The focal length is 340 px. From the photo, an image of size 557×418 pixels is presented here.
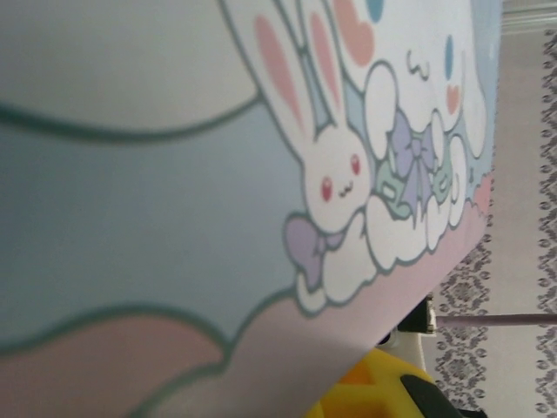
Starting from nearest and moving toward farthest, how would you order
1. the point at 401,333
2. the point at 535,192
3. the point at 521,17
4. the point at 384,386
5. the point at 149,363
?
1. the point at 149,363
2. the point at 384,386
3. the point at 401,333
4. the point at 535,192
5. the point at 521,17

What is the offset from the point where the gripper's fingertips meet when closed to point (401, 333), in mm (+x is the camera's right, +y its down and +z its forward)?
(69, 31, 90)

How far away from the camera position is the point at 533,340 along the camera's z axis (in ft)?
1.66

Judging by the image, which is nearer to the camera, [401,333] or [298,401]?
[298,401]

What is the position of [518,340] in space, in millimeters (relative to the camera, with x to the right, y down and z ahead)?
(372, 194, 513)

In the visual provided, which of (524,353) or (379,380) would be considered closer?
(379,380)

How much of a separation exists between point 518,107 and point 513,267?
0.27m

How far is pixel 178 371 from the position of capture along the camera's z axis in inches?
1.65

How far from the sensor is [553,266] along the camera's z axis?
0.52m

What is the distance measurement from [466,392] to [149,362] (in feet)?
2.08

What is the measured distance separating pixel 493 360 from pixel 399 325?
1.510 feet

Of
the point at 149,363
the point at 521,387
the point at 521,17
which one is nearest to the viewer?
the point at 149,363

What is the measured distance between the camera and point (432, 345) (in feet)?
1.80

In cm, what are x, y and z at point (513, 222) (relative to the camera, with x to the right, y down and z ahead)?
(38.7, 1.7, 54.3)

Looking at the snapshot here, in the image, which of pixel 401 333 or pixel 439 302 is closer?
pixel 401 333

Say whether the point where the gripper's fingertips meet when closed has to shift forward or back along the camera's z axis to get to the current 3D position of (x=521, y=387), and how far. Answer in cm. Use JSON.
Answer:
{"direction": "forward", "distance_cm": 40.8}

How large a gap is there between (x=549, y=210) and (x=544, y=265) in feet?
0.28

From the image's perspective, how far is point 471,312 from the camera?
1.770 ft

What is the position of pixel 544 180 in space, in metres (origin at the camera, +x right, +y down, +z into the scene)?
(0.432, -0.050, 0.538)

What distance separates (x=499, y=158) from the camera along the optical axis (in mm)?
566

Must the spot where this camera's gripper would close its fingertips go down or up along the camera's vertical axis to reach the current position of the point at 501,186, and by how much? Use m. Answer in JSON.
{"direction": "up", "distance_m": 0.076}

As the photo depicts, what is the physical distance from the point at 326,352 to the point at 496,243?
600 millimetres

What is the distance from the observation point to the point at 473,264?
552 mm

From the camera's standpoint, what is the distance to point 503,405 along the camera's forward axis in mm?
505

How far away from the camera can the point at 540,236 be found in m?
0.53

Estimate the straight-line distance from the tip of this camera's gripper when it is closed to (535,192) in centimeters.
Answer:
61.5

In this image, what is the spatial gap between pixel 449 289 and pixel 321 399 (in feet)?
1.90
